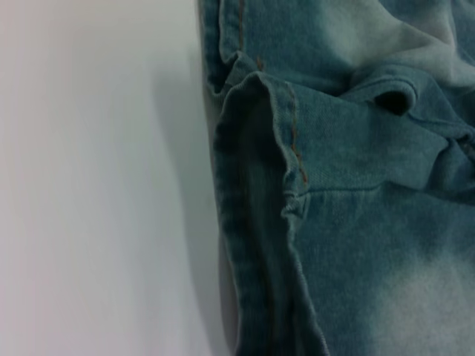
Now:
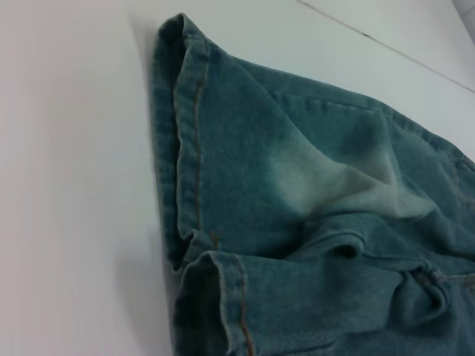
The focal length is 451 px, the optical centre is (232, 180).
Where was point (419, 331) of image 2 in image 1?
[458, 198]
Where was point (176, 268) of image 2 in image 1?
[217, 91]
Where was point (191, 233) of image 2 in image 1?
[234, 55]
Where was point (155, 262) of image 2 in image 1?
[195, 84]
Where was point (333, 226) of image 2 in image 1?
[388, 71]
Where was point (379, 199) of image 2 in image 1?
[435, 58]
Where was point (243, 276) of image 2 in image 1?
[293, 100]
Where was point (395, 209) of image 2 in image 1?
[450, 72]
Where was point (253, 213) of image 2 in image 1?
[299, 54]
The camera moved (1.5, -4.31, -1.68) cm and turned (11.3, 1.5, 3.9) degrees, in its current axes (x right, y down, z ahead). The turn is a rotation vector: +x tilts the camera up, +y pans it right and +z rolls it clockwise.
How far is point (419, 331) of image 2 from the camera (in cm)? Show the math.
Match in image 1: (458, 198)
Lens distortion: small
Without the rotation = (458, 198) rotated by (-11.3, -1.5, -3.9) degrees = (452, 273)
Parallax in y = 273 − 331 = -58 px
Pixels from centre = 273 − 180 = 93 px
Depth = (focal length × move down − pixels from centre × move ahead) ÷ parallax = (451 × (-4.31) − 93 × (-1.68)) ÷ (-58) = (-1943.81 − (-156.24)) ÷ (-58) = -1787.57 ÷ (-58) = 30.8 cm
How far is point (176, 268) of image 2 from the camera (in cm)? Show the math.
Match in image 1: (217, 91)
Lens distortion: small
Without the rotation = (217, 91) rotated by (-11.3, -1.5, -3.9) degrees = (203, 183)
Parallax in y = 183 − 268 = -85 px
Pixels from centre = 183 − 180 = 3 px
Depth = (focal length × move down − pixels from centre × move ahead) ÷ parallax = (451 × (-4.31) − 3 × (-1.68)) ÷ (-85) = (-1943.81 − (-5.04)) ÷ (-85) = -1938.77 ÷ (-85) = 22.8 cm
